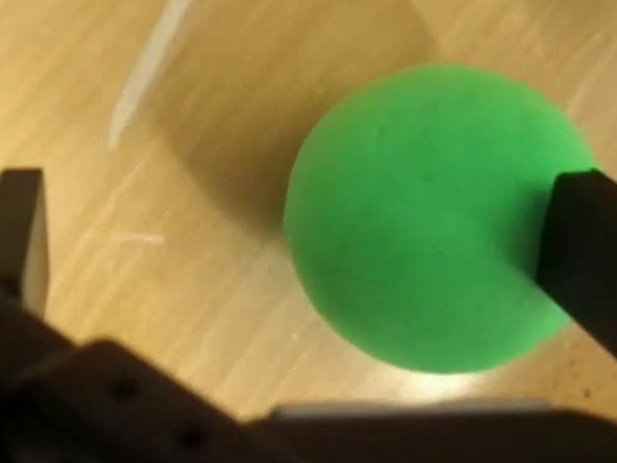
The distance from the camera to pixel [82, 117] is 18 centimeters.
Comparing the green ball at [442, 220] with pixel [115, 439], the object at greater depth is the green ball at [442, 220].
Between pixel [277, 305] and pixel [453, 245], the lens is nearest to pixel [453, 245].
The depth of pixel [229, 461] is 8 centimeters.
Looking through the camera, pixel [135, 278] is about 19 centimeters away.
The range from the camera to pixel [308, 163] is 18 centimeters.
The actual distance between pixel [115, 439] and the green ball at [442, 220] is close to 9 centimeters.
